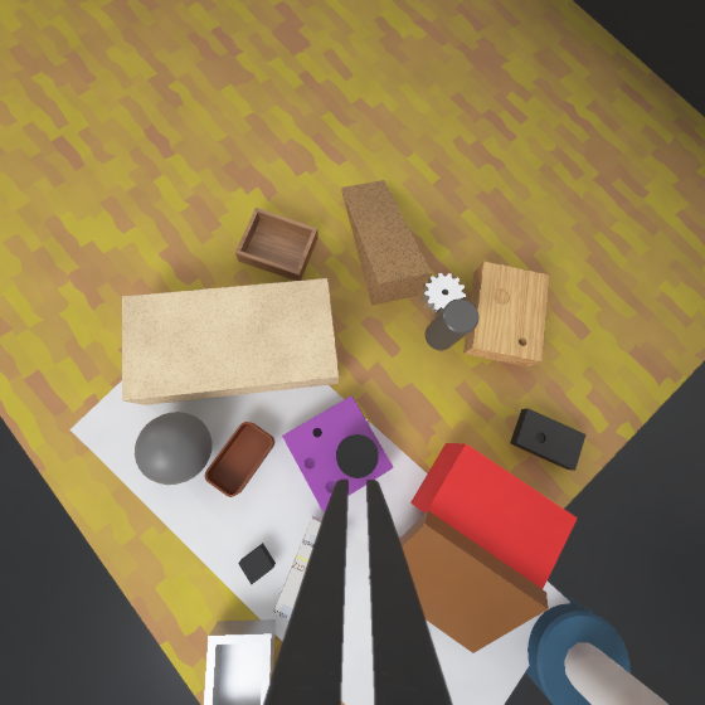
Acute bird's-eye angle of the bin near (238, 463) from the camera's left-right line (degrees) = 56 deg
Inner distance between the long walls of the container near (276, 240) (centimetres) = 5.1 centimeters
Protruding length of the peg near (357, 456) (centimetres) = 1.8 centimeters
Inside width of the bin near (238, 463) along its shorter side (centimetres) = 3.4 centimeters
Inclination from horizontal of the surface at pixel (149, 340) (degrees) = 0 deg
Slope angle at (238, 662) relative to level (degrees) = 0 deg
